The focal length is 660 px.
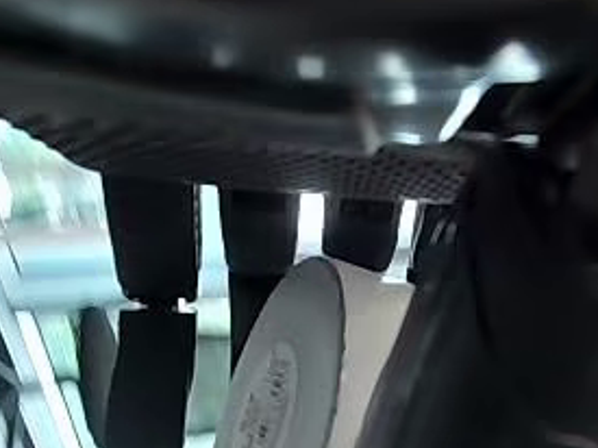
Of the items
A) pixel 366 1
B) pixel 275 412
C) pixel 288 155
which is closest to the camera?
pixel 366 1

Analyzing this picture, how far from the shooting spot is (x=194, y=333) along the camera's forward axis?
163 mm

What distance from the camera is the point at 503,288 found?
59 mm

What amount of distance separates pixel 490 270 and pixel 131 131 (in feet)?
0.136

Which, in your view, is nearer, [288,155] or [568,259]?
[568,259]

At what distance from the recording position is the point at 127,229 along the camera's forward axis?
140 millimetres

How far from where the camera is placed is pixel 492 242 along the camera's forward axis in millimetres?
61

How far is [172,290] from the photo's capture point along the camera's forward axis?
153mm

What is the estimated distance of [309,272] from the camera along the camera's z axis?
0.133m

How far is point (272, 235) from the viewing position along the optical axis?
15.5 centimetres

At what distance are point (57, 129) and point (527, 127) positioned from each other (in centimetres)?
5.1

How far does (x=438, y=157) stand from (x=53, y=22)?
5.0 centimetres

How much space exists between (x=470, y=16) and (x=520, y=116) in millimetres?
13

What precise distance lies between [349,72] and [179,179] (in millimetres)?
56

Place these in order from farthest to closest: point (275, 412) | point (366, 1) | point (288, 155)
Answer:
point (275, 412) > point (288, 155) > point (366, 1)

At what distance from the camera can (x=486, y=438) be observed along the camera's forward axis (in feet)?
0.192

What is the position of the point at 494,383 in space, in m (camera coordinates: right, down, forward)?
(0.018, 0.015, 0.058)

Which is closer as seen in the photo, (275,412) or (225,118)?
(225,118)

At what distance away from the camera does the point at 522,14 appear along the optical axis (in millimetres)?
50

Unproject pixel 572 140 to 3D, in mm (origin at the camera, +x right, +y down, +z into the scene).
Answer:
(24, -7, 57)

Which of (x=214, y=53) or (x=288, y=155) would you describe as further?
(x=288, y=155)

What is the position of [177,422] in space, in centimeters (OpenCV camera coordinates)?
(-2.9, 4.8, 15.6)

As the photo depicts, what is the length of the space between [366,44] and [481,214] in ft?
0.067
